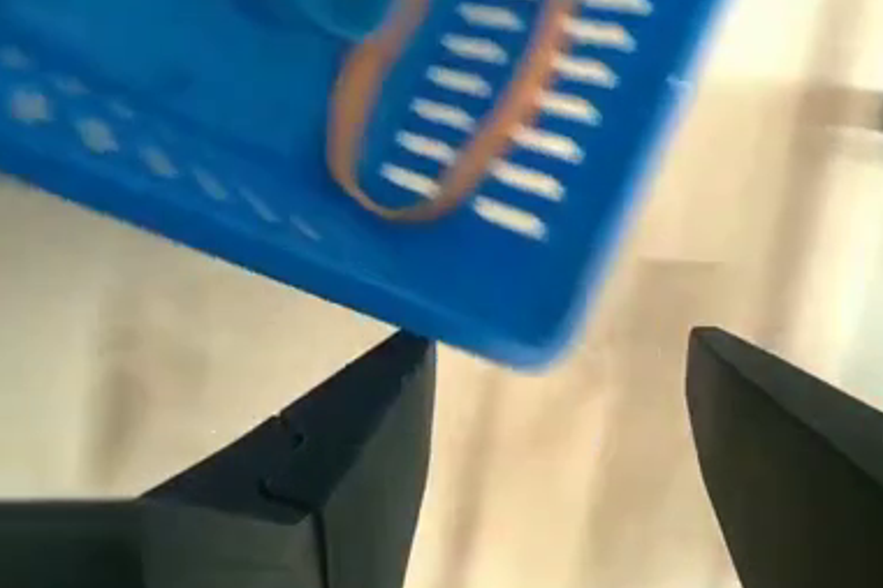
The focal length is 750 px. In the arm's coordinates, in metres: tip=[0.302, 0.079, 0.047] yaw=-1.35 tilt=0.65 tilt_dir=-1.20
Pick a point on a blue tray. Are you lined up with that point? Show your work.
Blue tray: pixel (86, 56)
Going straight down, the gripper lands at: (557, 340)
Error right in the image ~ -0.050 m
Error up in the image ~ 0.041 m
Image right, in the arm's axes = (cos(yaw), sin(yaw)) = (cos(-1.35), sin(-1.35)) = (0.219, -0.976)
Image up, in the arm's axes = (-sin(yaw), cos(yaw)) = (0.976, 0.219)
Move = error right * image right + error up * image up = -0.050 * (0.219, -0.976) + 0.041 * (0.976, 0.219) = (0.029, 0.058) m
New position = tip + move = (0.302, 0.079) + (0.029, 0.058) = (0.331, 0.137) m
Distance to move = sqrt(0.029**2 + 0.058**2) = 0.065 m
Lined up (within 0.02 m)? 0.065 >= 0.02, so no
